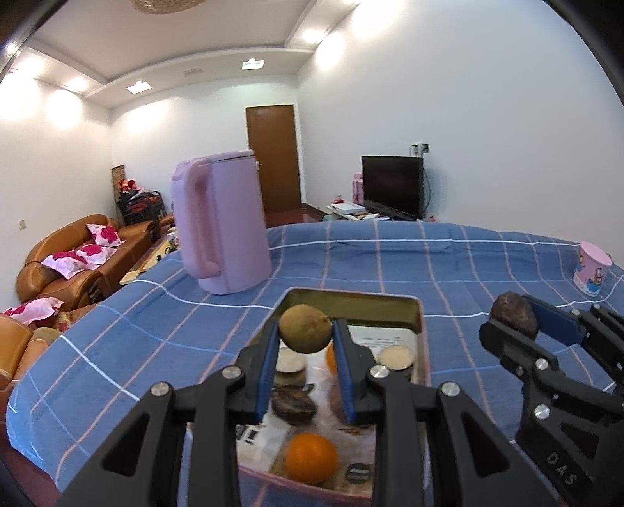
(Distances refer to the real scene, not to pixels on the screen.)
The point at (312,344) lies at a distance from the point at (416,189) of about 167 cm.
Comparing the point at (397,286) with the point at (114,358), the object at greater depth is the point at (397,286).
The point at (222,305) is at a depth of 34 cm.
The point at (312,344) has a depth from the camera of 11 cm.
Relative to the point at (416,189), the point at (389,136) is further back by 31 cm.
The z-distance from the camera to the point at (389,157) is 164 cm.
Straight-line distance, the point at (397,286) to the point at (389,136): 196 cm.
